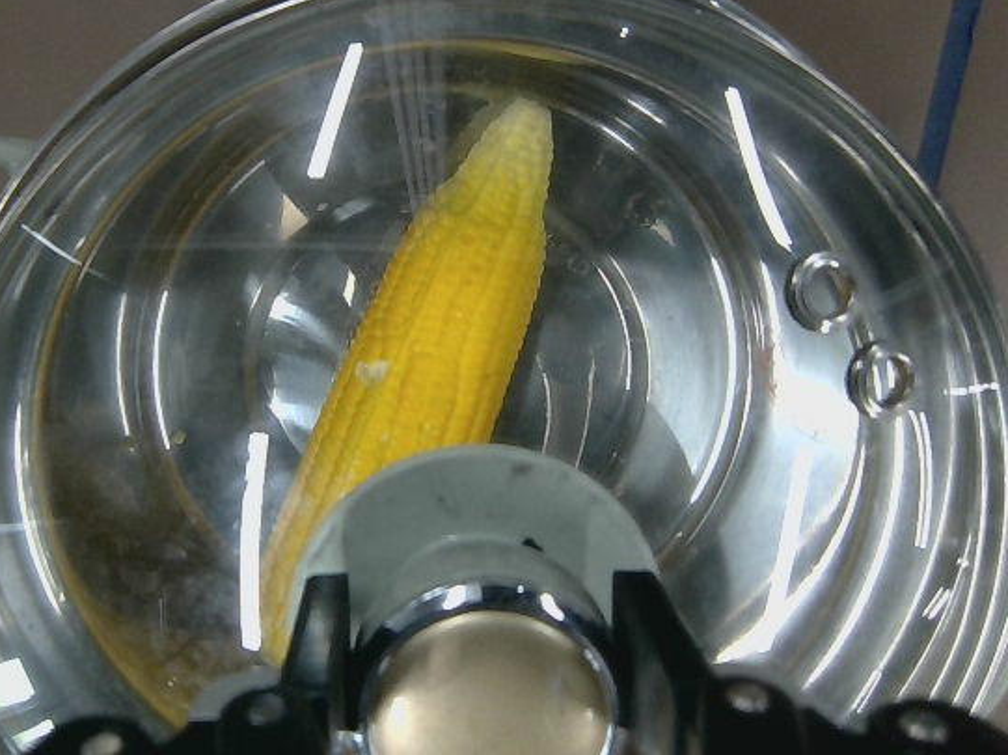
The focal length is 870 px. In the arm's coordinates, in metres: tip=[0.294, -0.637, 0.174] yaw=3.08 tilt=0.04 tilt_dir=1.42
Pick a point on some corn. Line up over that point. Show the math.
Corn: pixel (422, 381)
Spot straight below the gripper: (479, 619)
Error right in the picture: about -0.010 m
Error up in the picture: about 0.026 m
Picture right, in the arm's axes = (cos(yaw), sin(yaw)) = (cos(3.08), sin(3.08)) = (-0.998, 0.062)
Picture up, in the arm's axes = (-sin(yaw), cos(yaw)) = (-0.062, -0.998)
Move = error right * picture right + error up * picture up = -0.010 * (-0.998, 0.062) + 0.026 * (-0.062, -0.998) = (0.008, -0.027) m
Target = tip + move = (0.294, -0.637) + (0.008, -0.027) = (0.302, -0.664) m
Length of the move = sqrt(0.008^2 + (-0.027)^2) = 0.028 m
Lined up already (within 0.02 m)? 0.028 >= 0.02, so no
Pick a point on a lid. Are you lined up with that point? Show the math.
Lid: pixel (766, 345)
Spot straight below the gripper: (479, 619)
Error right in the picture: about 0.089 m
Error up in the picture: about 0.031 m
Picture right, in the arm's axes = (cos(yaw), sin(yaw)) = (cos(3.08), sin(3.08)) = (-0.998, 0.062)
Picture up, in the arm's axes = (-sin(yaw), cos(yaw)) = (-0.062, -0.998)
Move = error right * picture right + error up * picture up = 0.089 * (-0.998, 0.062) + 0.031 * (-0.062, -0.998) = (-0.091, -0.025) m
Target = tip + move = (0.294, -0.637) + (-0.091, -0.025) = (0.203, -0.662) m
Length of the move = sqrt((-0.091)^2 + (-0.025)^2) = 0.094 m
Lined up (within 0.02 m)? 0.094 >= 0.02, so no
